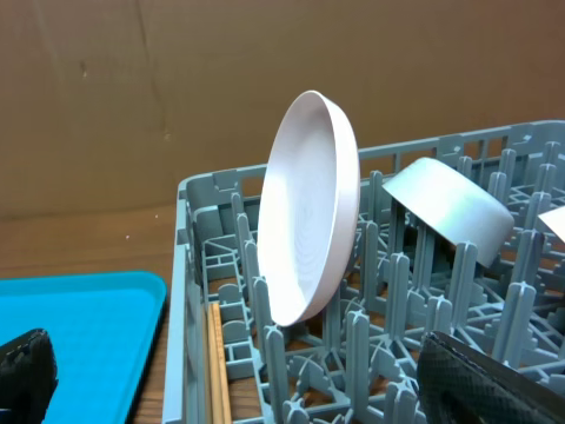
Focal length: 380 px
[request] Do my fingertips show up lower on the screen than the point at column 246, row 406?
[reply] No.
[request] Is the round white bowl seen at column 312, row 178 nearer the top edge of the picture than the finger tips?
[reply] Yes.
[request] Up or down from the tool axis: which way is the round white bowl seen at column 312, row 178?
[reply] Shift down.
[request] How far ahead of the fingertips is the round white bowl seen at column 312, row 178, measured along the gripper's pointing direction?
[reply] 24.0cm in the pointing direction.
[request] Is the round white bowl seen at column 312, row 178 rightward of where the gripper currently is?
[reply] yes
